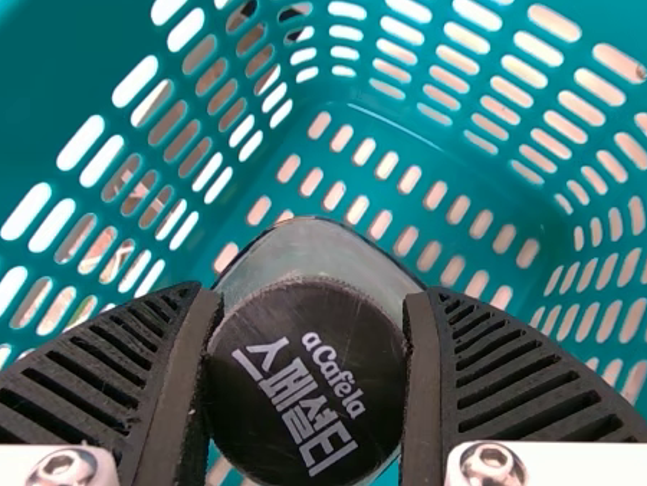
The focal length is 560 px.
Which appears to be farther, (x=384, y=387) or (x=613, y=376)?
(x=613, y=376)

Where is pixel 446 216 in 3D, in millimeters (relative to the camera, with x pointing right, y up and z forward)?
(81, 18, 368)

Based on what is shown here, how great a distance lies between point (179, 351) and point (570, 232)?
29.8 centimetres

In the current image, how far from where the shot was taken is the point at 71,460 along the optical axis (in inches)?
2.69

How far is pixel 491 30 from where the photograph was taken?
10.72 inches

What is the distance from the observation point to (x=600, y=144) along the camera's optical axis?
0.927ft

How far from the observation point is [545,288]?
33.8cm

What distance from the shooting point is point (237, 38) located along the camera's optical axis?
0.280 metres

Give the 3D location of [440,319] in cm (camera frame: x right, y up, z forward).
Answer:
(2.3, -1.5, 10.8)

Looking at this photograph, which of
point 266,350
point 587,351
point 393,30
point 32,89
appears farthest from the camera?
point 393,30

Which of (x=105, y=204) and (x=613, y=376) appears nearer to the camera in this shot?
(x=613, y=376)

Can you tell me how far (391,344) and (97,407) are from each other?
0.163ft

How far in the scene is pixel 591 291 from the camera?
0.284 meters

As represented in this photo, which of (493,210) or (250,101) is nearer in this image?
(250,101)

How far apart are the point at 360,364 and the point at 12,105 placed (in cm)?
15.8

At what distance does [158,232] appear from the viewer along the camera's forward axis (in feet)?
1.022

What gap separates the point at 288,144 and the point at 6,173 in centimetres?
20.1

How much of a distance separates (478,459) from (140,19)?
0.691 ft

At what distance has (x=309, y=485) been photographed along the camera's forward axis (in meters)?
0.104

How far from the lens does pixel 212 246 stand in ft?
1.198

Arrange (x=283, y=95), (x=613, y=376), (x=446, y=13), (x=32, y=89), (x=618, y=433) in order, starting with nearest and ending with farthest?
(x=618, y=433)
(x=32, y=89)
(x=613, y=376)
(x=446, y=13)
(x=283, y=95)

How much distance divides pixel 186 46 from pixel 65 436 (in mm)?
206

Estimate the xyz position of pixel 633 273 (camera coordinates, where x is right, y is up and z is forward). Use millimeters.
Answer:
(145, -14, 254)
